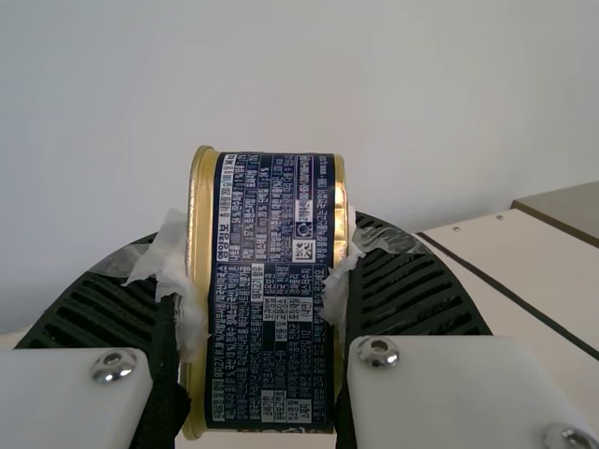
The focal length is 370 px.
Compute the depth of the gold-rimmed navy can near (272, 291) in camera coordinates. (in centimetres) 10.4 centimeters.
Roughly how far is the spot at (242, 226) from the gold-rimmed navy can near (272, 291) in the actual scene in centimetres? 2.0 centimeters.
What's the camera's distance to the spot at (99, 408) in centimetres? 5.8 centimeters.
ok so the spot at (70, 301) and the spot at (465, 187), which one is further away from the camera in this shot The spot at (465, 187).
